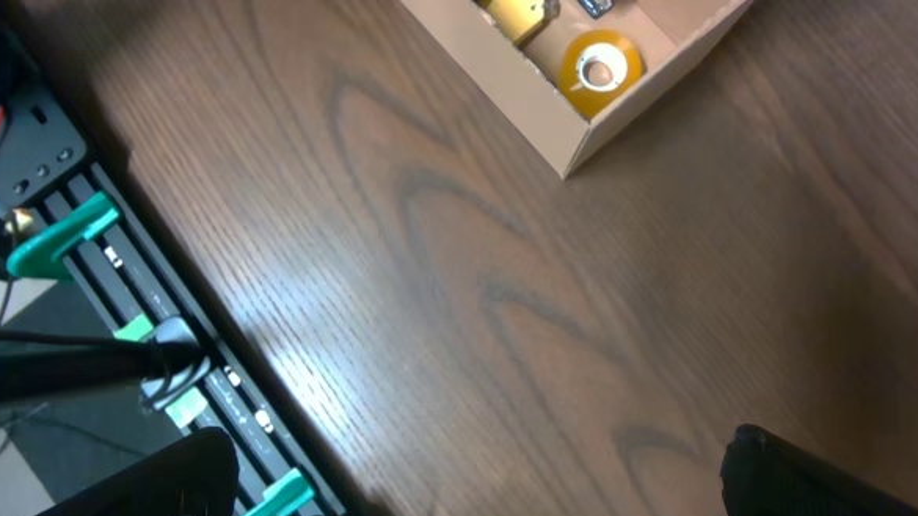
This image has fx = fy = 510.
Measure how far the tape roll near [604, 68] is from the gripper's fingertips. Give it in centimeters. No need to be exact. Reply in plain English.
The gap is 34 centimetres.
how far forward along the gripper's pointing direction is the box near [559, 130] relative to the finger tips
Give it in centimeters. No need to be exact. Reply in plain English.
Around 24 centimetres forward.
Up or down, and how much, to bring the fingers in line with the box near [559, 130] in the wrist camera picture (centimeters)? No need to be exact. Reply in plain English.
3 centimetres up.
How big is the sideways gap from the hand to the box near [559, 130], and which way (centimeters)? No need to be exact. Reply in plain English.
About 5 centimetres right, I think.
